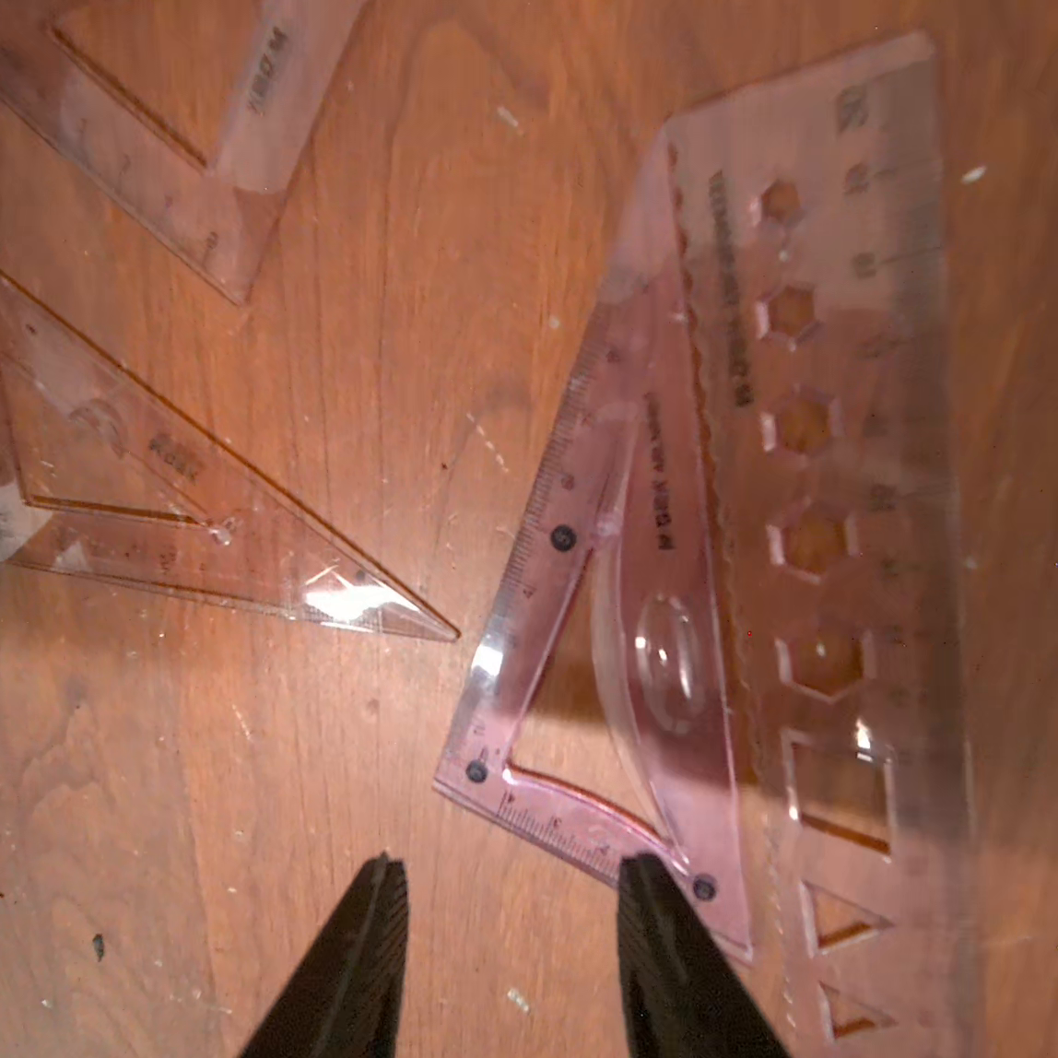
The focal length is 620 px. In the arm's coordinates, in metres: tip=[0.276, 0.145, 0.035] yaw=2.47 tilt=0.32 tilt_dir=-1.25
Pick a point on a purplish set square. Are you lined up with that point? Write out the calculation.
Purplish set square: at (675, 574)
Spot straight below the gripper: (564, 789)
Offset right in the image ≈ 0.018 m
Offset up in the image ≈ 0.044 m
Image right, in the arm's axes = (cos(yaw), sin(yaw)) = (cos(2.47), sin(2.47)) = (-0.783, 0.622)
Image up, in the arm's axes = (-sin(yaw), cos(yaw)) = (-0.622, -0.783)
Move = offset right · image right + offset up · image up = 0.018 · (-0.783, 0.622) + 0.044 · (-0.622, -0.783) = (-0.041, -0.023) m
Target = tip + move = (0.276, 0.145) + (-0.041, -0.023) = (0.235, 0.122) m
Distance to move = √((-0.041)² + (-0.023)²) = 0.047 m
Lined up (within 0.02 m)? 0.047 ≥ 0.02, so no
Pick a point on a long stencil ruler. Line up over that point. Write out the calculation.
Long stencil ruler: at (897, 431)
Spot straight below the gripper: (564, 789)
Offset right in the image ≈ 0.047 m
Offset up in the image ≈ 0.067 m
Image right, in the arm's axes = (cos(yaw), sin(yaw)) = (cos(2.47), sin(2.47)) = (-0.783, 0.622)
Image up, in the arm's axes = (-sin(yaw), cos(yaw)) = (-0.622, -0.783)
Move = offset right · image right + offset up · image up = 0.047 · (-0.783, 0.622) + 0.067 · (-0.622, -0.783) = (-0.078, -0.023) m
Target = tip + move = (0.276, 0.145) + (-0.078, -0.023) = (0.198, 0.122) m
Distance to move = √((-0.078)² + (-0.023)²) = 0.081 m
Lined up before moving (within 0.02 m)? 0.081 ≥ 0.02, so no
